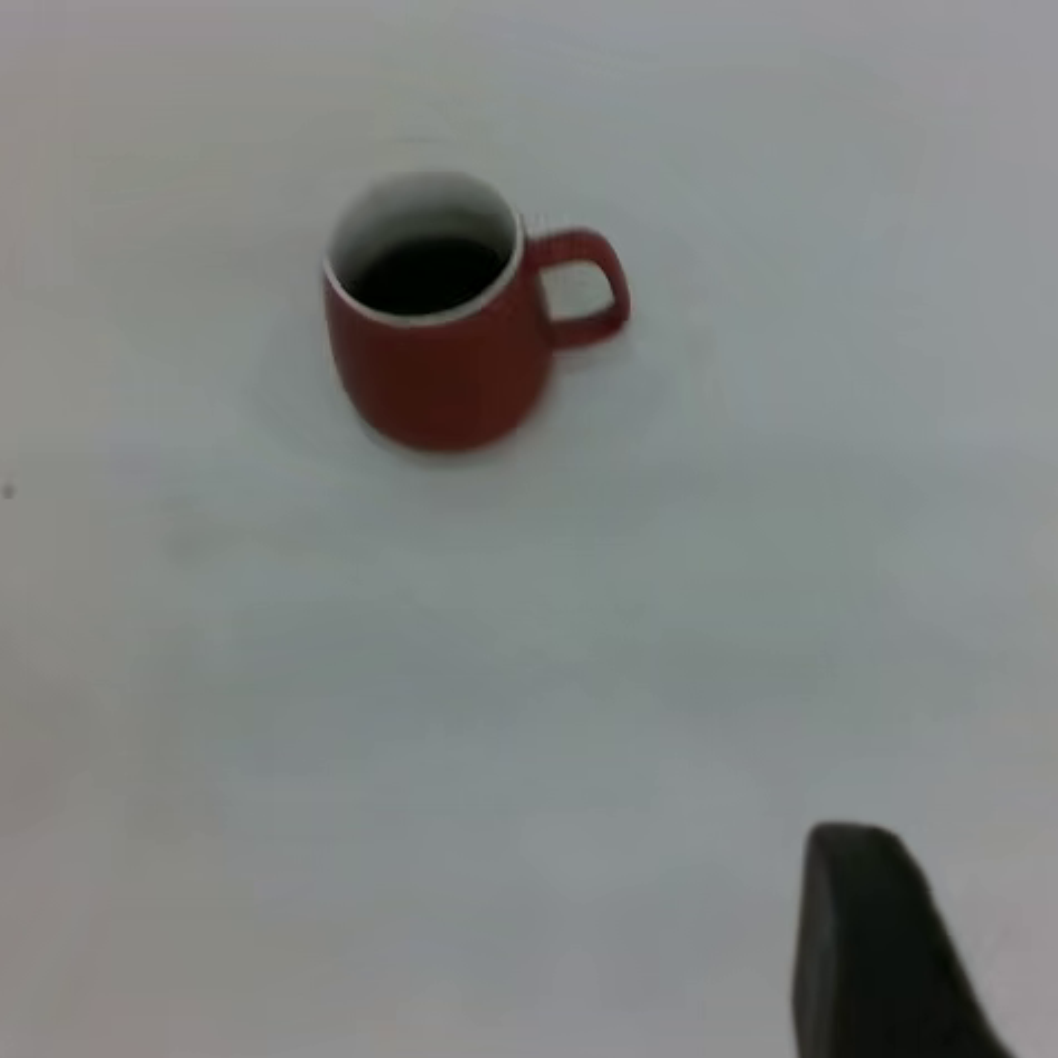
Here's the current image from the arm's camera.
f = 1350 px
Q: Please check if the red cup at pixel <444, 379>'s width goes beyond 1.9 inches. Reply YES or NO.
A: YES
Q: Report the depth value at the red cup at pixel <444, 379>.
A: 0.54 metres
